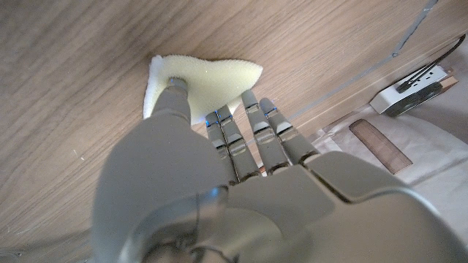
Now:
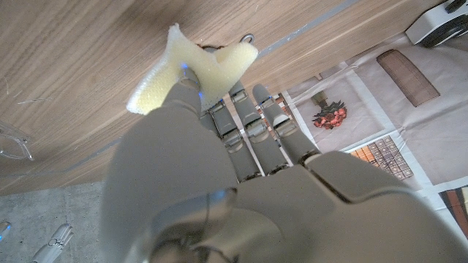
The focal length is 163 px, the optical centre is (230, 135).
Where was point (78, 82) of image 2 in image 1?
[73, 205]
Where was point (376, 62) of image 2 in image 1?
[350, 130]
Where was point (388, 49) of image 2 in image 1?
[358, 118]
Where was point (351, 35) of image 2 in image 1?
[318, 118]
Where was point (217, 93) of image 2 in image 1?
moved
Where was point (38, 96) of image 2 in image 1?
[38, 222]
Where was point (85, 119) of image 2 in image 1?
[80, 222]
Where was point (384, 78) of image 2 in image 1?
[359, 145]
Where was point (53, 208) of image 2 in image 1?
out of view
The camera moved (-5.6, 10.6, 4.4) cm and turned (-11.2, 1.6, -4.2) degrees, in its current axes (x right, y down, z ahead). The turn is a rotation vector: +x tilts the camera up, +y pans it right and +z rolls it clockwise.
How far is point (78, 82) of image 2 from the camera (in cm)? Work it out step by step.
Match in image 1: (73, 205)
Lens distortion: small, but non-square pixels can throw off triangulation
Estimated depth ≈ 23.7 cm
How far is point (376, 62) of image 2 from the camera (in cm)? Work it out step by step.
Match in image 1: (350, 130)
Lens distortion: small, but non-square pixels can throw off triangulation
Estimated depth ≈ 47.0 cm
